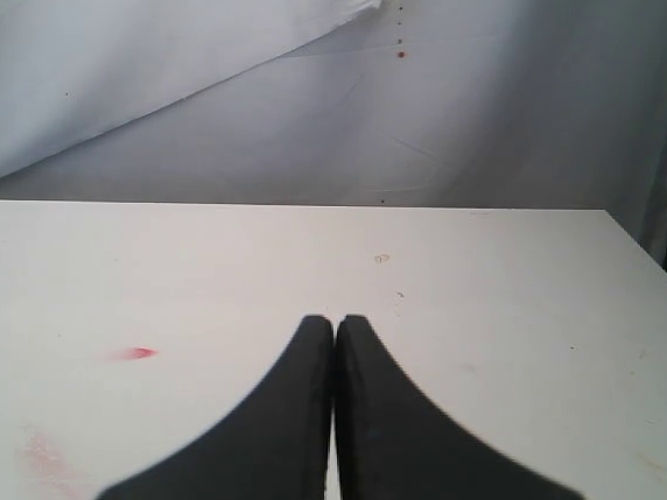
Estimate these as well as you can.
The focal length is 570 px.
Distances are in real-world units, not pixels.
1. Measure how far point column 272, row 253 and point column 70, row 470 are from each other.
0.29m or so.
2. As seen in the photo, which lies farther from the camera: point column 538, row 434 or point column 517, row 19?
point column 517, row 19
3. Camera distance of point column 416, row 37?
I'd estimate 0.89m.
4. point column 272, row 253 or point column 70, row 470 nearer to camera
Point column 70, row 470 is nearer the lens.
